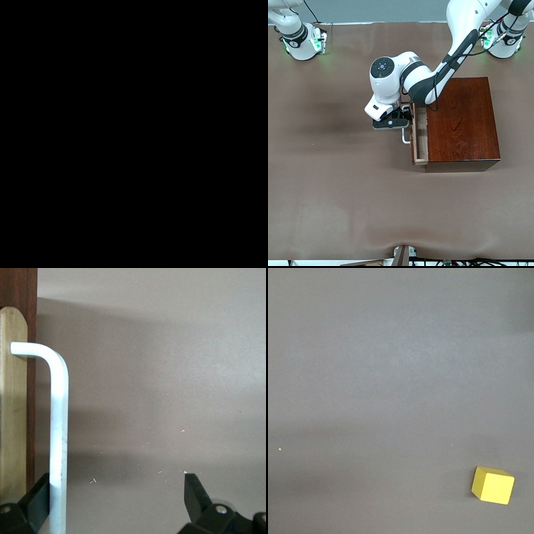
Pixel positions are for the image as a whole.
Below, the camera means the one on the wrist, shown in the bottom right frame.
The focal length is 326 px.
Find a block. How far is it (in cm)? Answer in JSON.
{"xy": [494, 485], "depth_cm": 54.8}
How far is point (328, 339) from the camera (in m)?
0.56
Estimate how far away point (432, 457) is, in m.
0.59
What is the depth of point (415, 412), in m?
0.58
